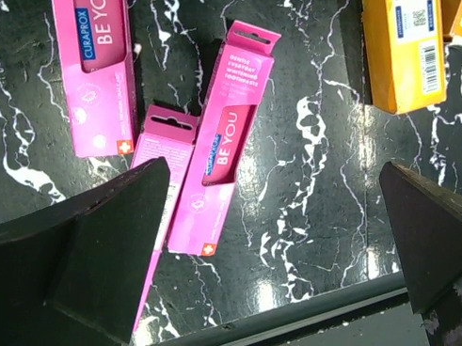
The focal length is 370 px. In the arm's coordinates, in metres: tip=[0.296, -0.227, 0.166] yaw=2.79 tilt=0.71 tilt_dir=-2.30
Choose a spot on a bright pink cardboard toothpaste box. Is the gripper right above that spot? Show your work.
Bright pink cardboard toothpaste box: pixel (168, 134)
Where the gripper would land: (226, 114)
Gap right in the picture: about -0.040 m
Gap up in the picture: about -0.012 m
Picture right, in the arm's axes = (cos(yaw), sin(yaw)) = (cos(2.79), sin(2.79)) = (-0.939, 0.344)
Picture up, in the arm's axes = (-sin(yaw), cos(yaw)) = (-0.344, -0.939)
Move = gap right * picture right + gap up * picture up = -0.040 * (-0.939, 0.344) + (-0.012) * (-0.344, -0.939) = (0.042, -0.002) m
Target = tip + move = (0.296, -0.227) + (0.042, -0.002) = (0.338, -0.229) m
Length of the move = sqrt(0.042^2 + (-0.002)^2) = 0.042 m
Lined up (within 0.02 m)? 0.042 >= 0.02, so no
